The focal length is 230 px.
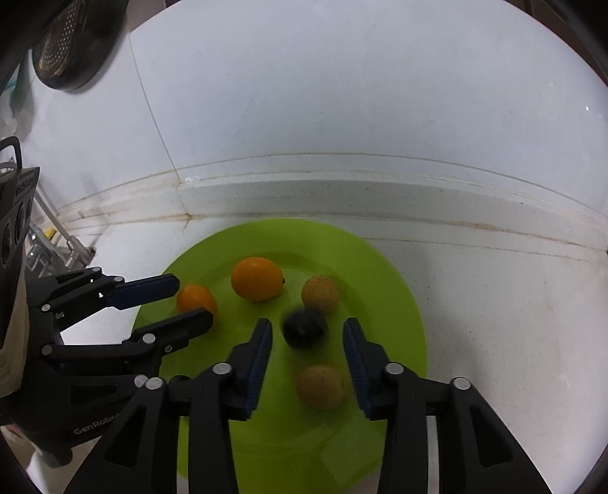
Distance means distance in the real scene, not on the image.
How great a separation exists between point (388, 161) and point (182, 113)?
203 mm

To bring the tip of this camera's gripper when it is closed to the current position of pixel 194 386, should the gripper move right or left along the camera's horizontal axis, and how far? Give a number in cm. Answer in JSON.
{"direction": "left", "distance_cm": 3.9}

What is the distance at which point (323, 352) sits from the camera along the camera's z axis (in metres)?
0.146

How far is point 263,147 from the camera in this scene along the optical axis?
19.9 cm

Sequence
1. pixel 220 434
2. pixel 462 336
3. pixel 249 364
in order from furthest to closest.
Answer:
pixel 462 336, pixel 249 364, pixel 220 434

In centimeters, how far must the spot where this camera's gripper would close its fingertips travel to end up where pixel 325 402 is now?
4.5

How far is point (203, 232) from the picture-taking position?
0.803 feet

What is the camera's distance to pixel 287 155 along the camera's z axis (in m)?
0.204

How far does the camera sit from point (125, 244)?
10.13 inches

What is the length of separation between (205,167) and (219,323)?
0.545 feet

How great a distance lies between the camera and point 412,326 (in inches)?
5.28

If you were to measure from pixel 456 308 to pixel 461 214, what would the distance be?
0.103 m

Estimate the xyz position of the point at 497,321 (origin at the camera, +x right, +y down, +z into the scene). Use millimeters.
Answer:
(158, 49, 142)

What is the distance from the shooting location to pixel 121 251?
249 millimetres

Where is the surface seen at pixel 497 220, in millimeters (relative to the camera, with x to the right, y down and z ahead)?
(206, -45, 189)

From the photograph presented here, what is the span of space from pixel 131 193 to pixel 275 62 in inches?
10.45

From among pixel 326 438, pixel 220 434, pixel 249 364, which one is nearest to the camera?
pixel 220 434

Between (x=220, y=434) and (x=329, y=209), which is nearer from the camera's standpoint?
(x=220, y=434)

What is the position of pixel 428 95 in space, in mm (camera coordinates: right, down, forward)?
(96, -132, 132)

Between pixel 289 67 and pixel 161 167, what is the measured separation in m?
0.189

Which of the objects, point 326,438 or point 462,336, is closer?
point 326,438

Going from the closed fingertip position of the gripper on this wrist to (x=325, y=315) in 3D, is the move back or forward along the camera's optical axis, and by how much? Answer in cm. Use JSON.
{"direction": "forward", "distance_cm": 2.8}

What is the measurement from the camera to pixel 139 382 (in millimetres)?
67

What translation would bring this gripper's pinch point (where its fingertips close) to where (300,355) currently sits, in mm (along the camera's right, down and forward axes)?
(-6, 26, 17)

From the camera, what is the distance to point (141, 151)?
8.11 inches

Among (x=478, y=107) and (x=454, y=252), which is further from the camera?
(x=454, y=252)

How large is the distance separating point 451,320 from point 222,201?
249mm
